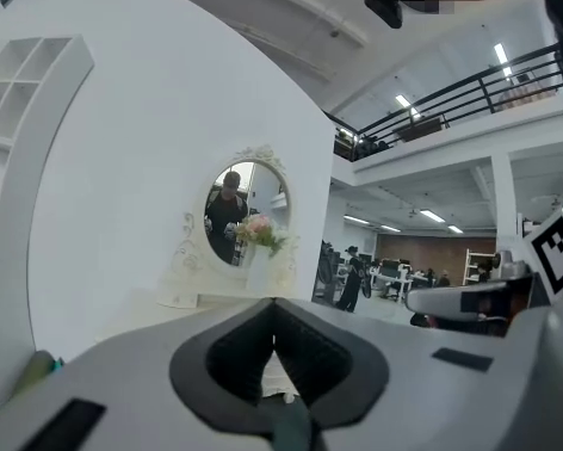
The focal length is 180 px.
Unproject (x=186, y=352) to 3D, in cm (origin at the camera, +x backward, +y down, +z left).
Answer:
(-5.5, 4.9, 3.5)

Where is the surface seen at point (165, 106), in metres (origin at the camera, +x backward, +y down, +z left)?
(-0.717, -0.614, 0.600)

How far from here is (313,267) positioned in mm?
1137

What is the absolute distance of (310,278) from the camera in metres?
1.12

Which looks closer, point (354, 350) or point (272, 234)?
point (354, 350)

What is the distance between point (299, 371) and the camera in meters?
0.09

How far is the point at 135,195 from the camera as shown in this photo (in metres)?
0.69

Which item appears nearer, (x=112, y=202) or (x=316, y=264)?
(x=112, y=202)

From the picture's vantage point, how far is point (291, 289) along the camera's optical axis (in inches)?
41.21

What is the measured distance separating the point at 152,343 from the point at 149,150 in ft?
3.16

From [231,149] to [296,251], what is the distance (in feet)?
2.26

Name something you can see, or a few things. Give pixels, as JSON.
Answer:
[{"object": "dressing table", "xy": [208, 292]}]

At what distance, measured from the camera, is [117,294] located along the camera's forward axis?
64.3 cm

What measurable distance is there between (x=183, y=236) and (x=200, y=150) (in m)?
0.44

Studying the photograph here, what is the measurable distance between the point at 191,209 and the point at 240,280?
44.8 centimetres

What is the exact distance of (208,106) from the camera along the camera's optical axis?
817 mm

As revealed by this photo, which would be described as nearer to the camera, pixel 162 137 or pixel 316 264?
pixel 162 137

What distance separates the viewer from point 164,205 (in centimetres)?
75.8
